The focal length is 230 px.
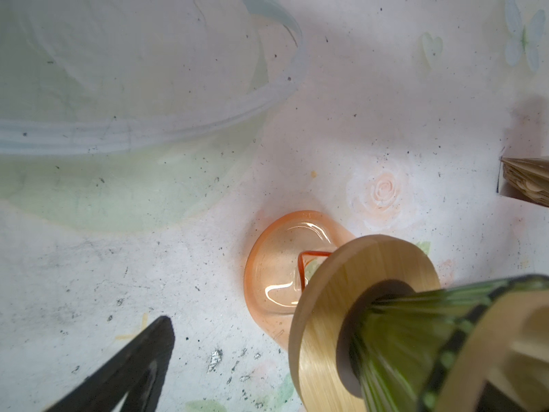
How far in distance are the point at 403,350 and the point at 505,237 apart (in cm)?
39.6

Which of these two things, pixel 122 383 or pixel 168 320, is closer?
pixel 122 383

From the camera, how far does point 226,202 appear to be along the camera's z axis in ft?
0.614

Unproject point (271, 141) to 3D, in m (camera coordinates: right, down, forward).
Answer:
(-0.002, -0.051, 0.194)

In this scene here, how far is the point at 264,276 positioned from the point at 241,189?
73mm

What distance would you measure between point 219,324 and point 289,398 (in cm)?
10.7

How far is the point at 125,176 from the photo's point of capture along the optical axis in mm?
163

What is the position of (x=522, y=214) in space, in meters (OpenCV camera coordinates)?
(0.386, 0.013, 0.339)

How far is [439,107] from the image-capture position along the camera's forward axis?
10.02 inches

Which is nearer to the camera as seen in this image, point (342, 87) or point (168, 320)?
point (168, 320)

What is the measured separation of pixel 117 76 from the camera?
0.155 meters

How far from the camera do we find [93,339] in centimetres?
16.9

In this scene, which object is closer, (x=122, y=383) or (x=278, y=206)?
(x=122, y=383)

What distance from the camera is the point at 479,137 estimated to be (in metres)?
0.285

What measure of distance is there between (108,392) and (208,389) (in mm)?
165

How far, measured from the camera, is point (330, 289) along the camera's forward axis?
0.350 ft

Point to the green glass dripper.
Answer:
(404, 342)

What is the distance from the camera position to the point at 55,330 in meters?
0.161
